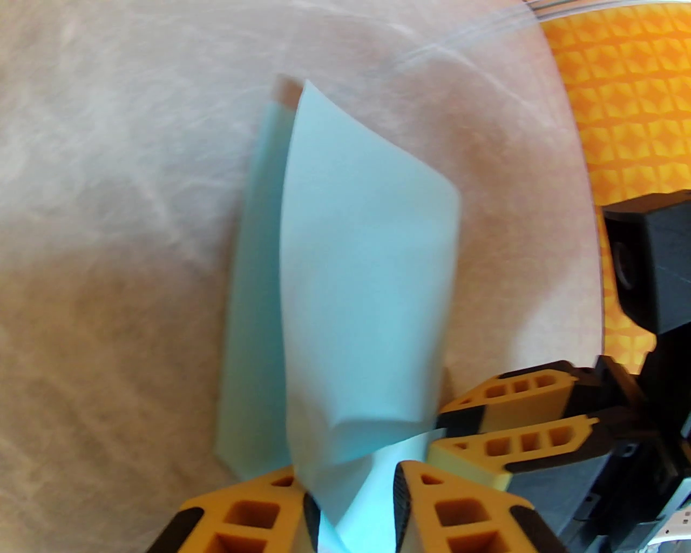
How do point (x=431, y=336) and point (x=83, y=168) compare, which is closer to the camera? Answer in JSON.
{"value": "point (x=83, y=168)"}
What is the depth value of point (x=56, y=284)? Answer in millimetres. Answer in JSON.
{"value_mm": 60}
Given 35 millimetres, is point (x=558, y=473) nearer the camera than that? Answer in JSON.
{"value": false}
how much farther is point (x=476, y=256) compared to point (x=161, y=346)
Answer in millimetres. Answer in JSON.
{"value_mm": 96}
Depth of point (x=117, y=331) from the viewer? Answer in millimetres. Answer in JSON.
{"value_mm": 71}
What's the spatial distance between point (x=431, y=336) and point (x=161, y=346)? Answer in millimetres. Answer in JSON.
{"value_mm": 102}
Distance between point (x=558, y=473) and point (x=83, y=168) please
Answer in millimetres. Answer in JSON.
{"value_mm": 156}
